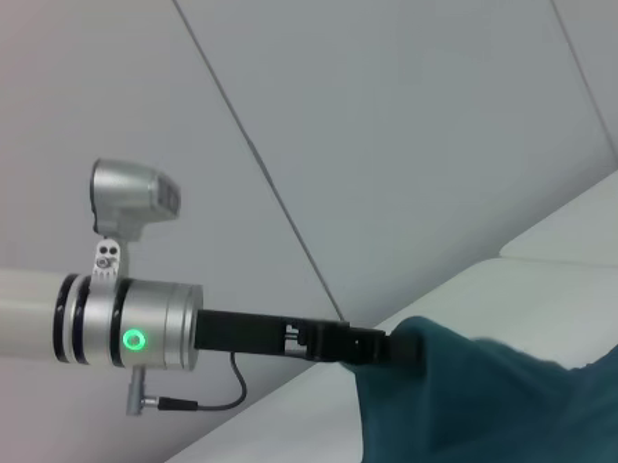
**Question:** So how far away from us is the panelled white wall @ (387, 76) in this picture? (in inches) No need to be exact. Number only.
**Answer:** 35

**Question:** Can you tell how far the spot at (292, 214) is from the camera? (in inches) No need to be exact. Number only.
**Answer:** 34

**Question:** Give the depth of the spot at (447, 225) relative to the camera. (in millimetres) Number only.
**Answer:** 929

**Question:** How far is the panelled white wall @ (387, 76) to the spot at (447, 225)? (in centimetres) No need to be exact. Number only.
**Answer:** 18

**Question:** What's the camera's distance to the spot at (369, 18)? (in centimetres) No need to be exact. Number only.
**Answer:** 89

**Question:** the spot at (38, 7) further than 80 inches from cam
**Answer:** No.

